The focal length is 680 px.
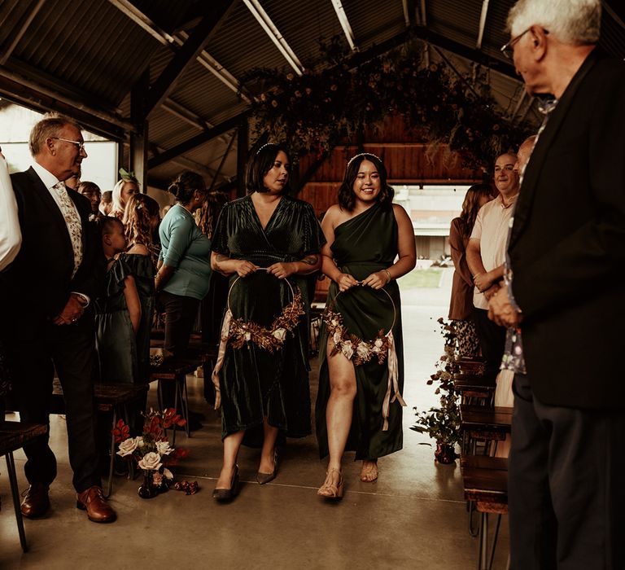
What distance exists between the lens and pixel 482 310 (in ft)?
13.1

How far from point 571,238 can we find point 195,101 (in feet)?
34.7

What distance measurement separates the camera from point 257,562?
106 inches

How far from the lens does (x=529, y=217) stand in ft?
5.25

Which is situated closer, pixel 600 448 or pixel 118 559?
pixel 600 448

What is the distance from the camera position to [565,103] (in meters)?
1.53

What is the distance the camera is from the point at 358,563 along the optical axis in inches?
107

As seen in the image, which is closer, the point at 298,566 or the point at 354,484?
the point at 298,566

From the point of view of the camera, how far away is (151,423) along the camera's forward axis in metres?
3.51

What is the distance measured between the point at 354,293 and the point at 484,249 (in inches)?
30.9

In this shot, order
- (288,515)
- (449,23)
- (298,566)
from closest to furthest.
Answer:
(298,566) < (288,515) < (449,23)

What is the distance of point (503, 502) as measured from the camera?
7.14 ft

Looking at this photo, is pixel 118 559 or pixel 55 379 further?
pixel 55 379

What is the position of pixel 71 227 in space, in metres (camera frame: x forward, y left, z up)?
(2.95, 1.05, 0.25)

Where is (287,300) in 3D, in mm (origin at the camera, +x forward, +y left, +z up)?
(3613, 132, -80)

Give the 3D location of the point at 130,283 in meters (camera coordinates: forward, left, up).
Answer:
(3.73, 1.00, 0.01)

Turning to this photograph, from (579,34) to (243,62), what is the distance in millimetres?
9083

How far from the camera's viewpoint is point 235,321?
3.55m

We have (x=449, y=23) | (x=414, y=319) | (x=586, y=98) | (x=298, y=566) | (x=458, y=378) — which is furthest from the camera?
(x=414, y=319)

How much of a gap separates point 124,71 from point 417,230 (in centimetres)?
1883

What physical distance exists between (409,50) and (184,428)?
3.79m

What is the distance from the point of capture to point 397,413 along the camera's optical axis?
12.2 ft

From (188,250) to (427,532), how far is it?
8.58 ft
